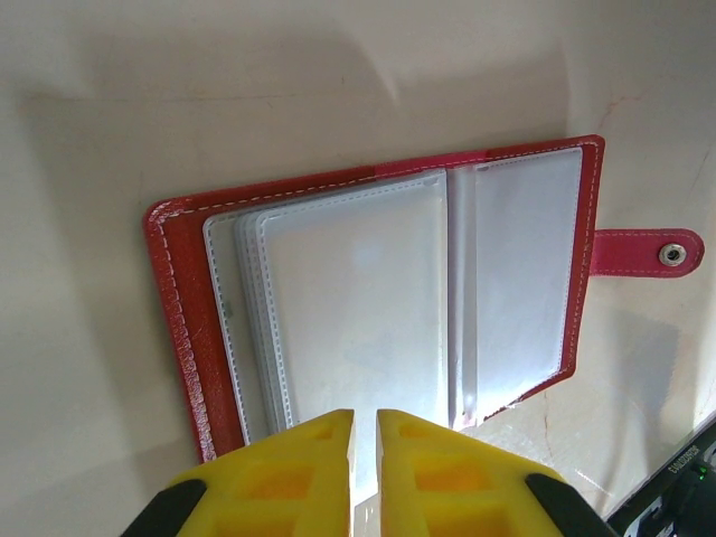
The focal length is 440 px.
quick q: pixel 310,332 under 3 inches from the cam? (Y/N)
N
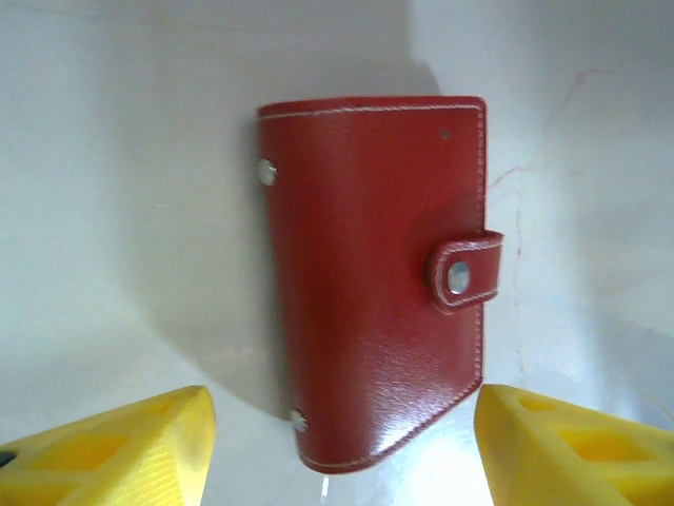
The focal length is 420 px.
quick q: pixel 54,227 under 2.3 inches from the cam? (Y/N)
N
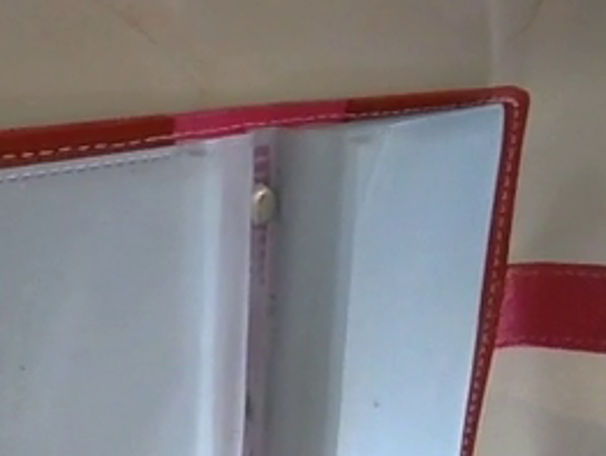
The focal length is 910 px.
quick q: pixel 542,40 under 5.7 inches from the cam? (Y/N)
N
